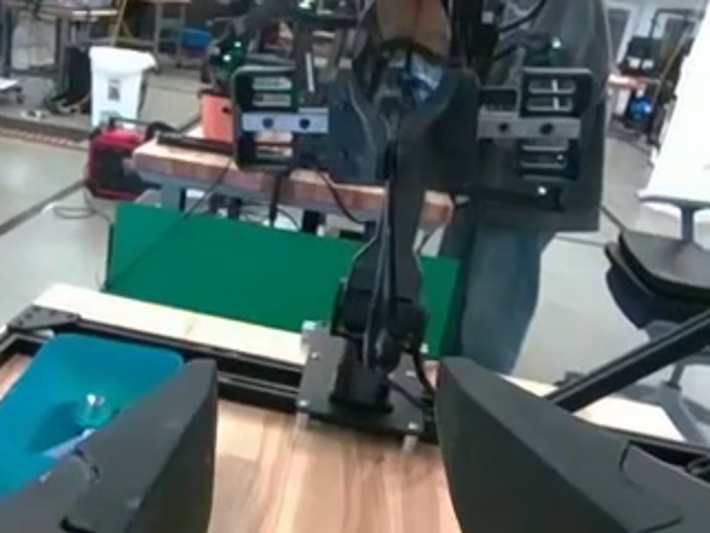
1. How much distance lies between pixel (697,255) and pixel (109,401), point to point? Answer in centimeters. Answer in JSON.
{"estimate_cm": 227.1}
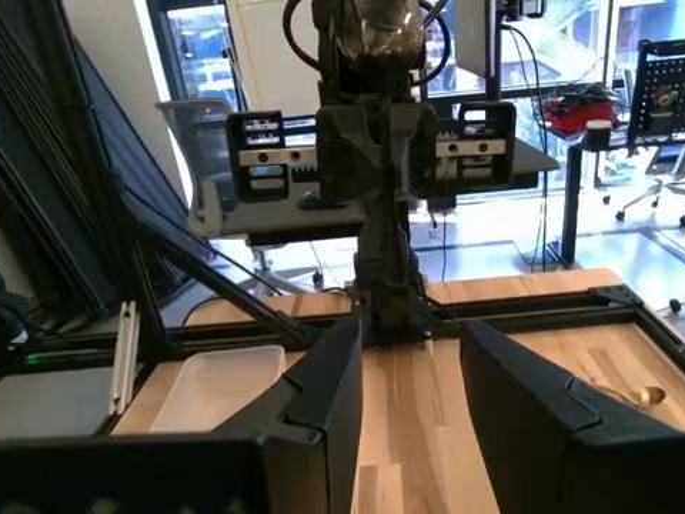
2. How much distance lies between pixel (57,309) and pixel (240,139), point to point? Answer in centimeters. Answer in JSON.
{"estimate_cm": 303.5}
